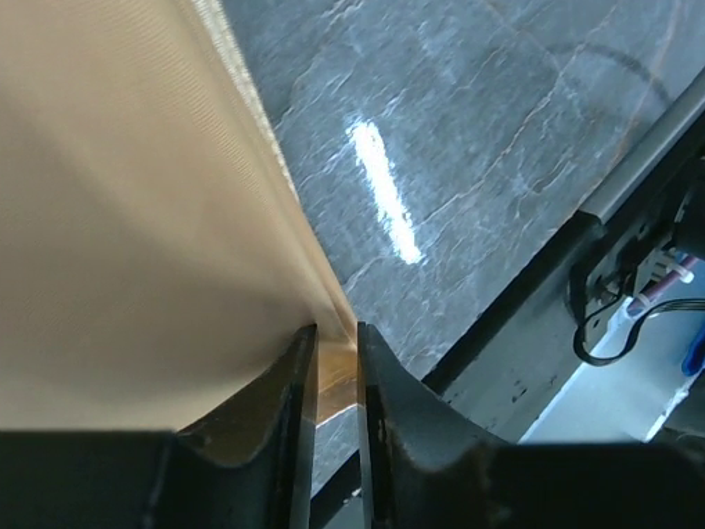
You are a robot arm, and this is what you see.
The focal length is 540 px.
[request] Say how far the spot at pixel (159,371) is from the spot at pixel (243,356). Report lengths in centimetres. Digits only.
[reply] 2.2
[request] Give me the depth of the spot at pixel (38,357). Report lengths in centimetres. Digits only.
[reply] 10.6
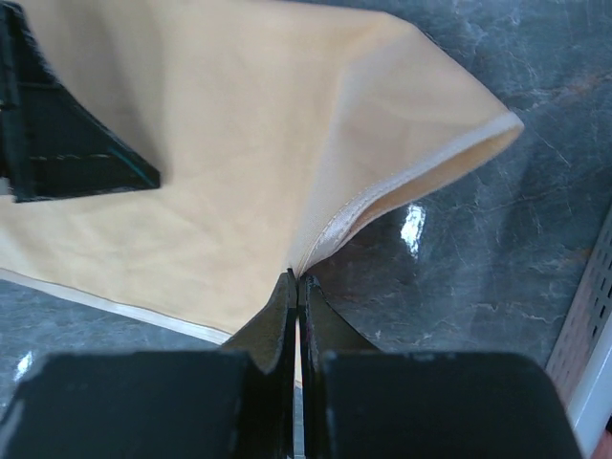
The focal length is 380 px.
[request] Say how far the spot at pixel (187,384) is from the spot at pixel (44,196). Report lengths in centimetres. Digits only.
[reply] 22.4
[request] Give me the depth of the spot at pixel (44,196). Report lengths in centimetres. Digits only.
[reply] 20.8
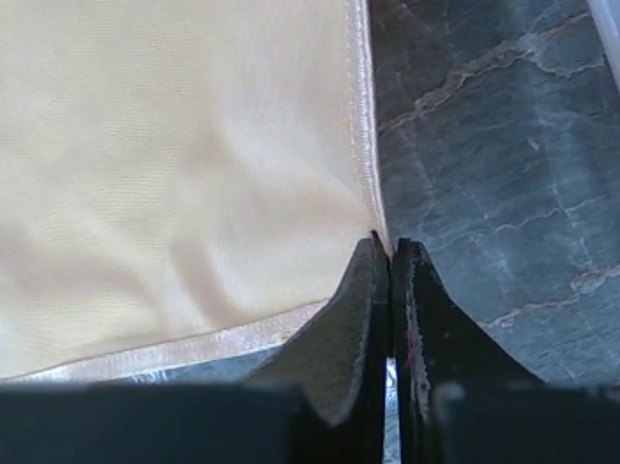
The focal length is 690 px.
[request] Say how far the spot at pixel (133,96) is from the spot at pixel (177,163). Report lengths in centimetres. Digits only.
[reply] 2.5
[request] Give me the depth of the spot at pixel (198,309). Report lengths in centimetres. Digits only.
[reply] 23.8
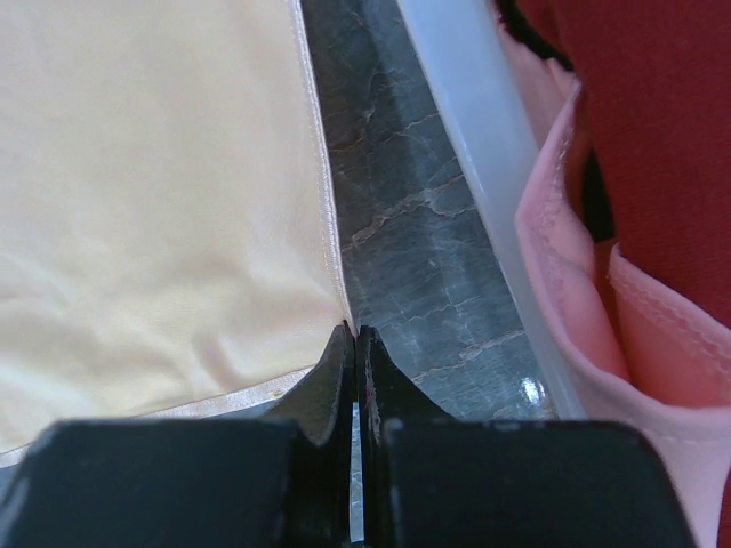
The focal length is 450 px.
[request] Say how far the spot at pixel (452,249) is from the spot at pixel (416,71). Report lengths in centimetres. Digits only.
[reply] 7.3
[request] Give me the depth of the spot at pixel (452,249). Report lengths in centimetres. Digits only.
[reply] 19.0
